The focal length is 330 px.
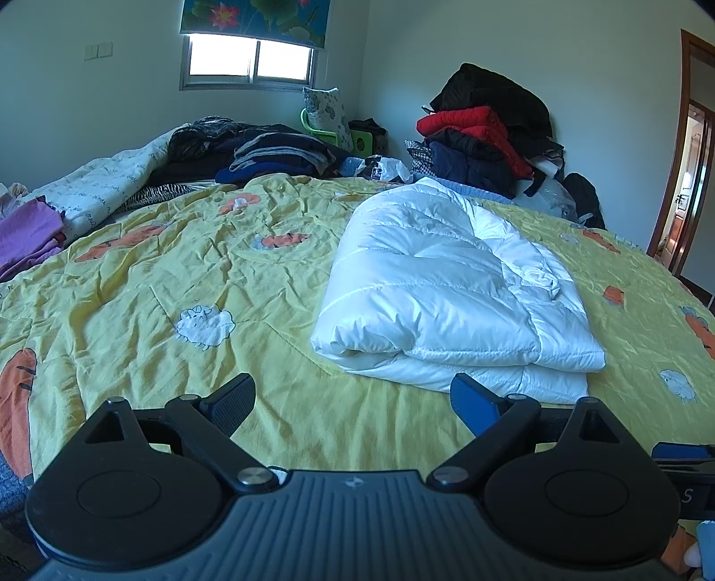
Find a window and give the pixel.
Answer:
[248,61]

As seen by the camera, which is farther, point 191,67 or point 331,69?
point 331,69

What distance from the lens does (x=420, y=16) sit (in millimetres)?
1994

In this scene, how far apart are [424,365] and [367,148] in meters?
2.46

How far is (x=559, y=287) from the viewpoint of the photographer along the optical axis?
0.30 meters

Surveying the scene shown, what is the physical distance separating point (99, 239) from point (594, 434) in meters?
0.70

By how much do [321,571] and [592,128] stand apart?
2484mm

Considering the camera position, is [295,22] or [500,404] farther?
[295,22]

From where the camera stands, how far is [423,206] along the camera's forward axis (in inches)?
15.66

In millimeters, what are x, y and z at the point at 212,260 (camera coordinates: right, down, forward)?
(-189, -50, 420)

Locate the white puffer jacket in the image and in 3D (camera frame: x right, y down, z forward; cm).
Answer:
[452, 286], at (8.0, -0.9, 26.2)

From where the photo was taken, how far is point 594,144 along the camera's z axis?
5.254ft

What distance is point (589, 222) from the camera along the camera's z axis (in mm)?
1599

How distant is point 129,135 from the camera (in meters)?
1.46

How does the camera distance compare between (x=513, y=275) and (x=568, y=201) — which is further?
(x=568, y=201)

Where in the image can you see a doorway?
[693,179]

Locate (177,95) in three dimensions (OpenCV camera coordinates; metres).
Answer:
(-1.083, -1.244, 1.571)

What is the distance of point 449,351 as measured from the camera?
9.44 inches

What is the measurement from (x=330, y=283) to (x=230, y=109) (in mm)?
2196

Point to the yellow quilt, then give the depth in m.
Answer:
(157, 277), 0.373 m

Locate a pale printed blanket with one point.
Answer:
[103, 183]

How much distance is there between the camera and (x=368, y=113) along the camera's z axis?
269.0cm
